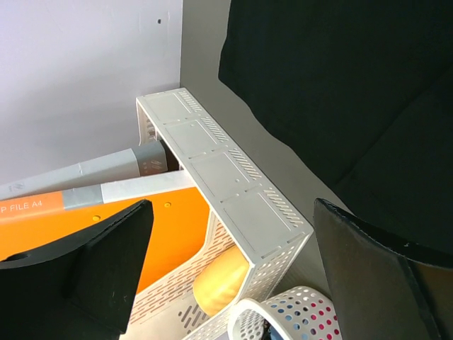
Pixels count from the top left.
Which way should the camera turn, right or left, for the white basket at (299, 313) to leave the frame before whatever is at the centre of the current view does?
left

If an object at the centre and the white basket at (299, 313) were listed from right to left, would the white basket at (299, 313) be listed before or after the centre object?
before

